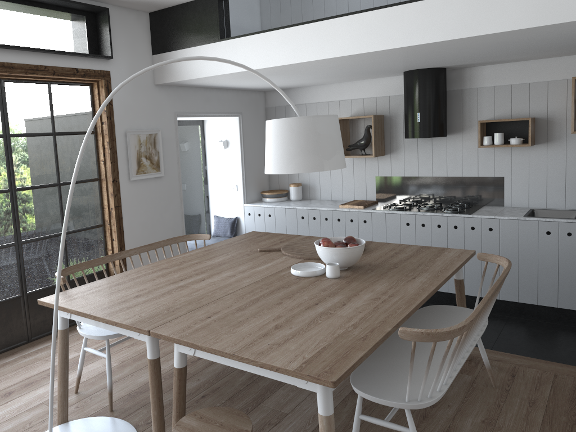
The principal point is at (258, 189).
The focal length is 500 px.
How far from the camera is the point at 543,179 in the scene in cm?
472

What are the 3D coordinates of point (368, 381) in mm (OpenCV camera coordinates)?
(499, 877, 2266)

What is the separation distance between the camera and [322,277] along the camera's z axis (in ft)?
9.56

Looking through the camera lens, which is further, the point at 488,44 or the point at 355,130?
the point at 355,130

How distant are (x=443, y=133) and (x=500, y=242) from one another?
3.89 ft

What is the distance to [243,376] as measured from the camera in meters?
3.34

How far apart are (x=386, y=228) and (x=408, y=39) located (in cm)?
222

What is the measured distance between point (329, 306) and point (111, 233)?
9.28ft

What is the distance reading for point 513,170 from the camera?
486 centimetres

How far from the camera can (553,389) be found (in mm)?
2956

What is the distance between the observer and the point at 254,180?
6335 mm

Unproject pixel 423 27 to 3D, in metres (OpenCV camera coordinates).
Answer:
(1.11, -1.10, 3.36)

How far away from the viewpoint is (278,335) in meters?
2.12

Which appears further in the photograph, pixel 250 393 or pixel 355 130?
pixel 355 130

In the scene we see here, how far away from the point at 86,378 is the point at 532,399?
2.83 m

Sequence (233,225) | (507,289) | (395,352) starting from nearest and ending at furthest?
(395,352) < (507,289) < (233,225)

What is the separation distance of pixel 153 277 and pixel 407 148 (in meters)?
3.42

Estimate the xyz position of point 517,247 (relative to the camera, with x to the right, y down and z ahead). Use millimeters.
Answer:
(2288, 518, 4406)

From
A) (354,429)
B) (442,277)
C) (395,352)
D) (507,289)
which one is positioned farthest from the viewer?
(507,289)

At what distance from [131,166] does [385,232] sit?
262cm

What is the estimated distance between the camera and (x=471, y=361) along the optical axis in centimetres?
335

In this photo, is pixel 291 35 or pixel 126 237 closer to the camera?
pixel 291 35

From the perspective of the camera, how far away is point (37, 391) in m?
3.28
